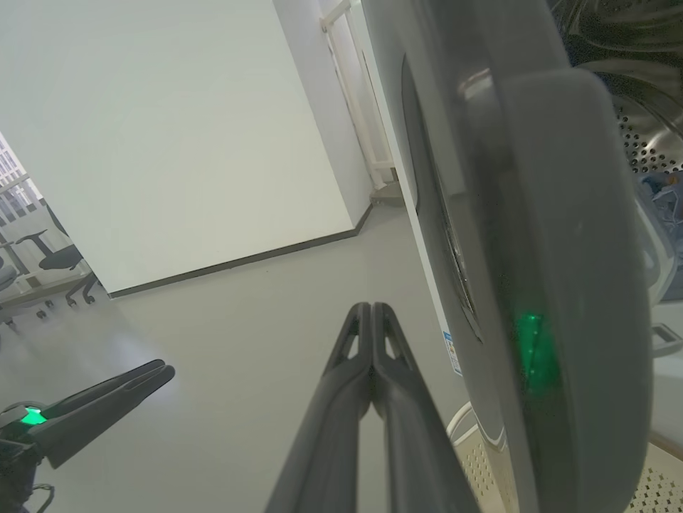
Prompt: Measure the point at (410, 325) to the point at (423, 313), straight line. (in centimeters) Roughly is fine. Say it as you would aloud.
Response: Seven centimetres.

Prompt: how far past the point at (206, 449) is the point at (324, 329), depth-wise
(in centimeters) Roughly is fine. Say it as you would aloud.
Response: Thirty-five centimetres.

Prompt: Of the point at (410, 325) and the point at (401, 261), which one is farther from the camera?
Response: The point at (401, 261).

Prompt: Along the viewing direction, how far away is the point at (404, 302) in centimeters? Roughly is fine. Say it as you would aloud.
Response: One hundred nineteen centimetres.

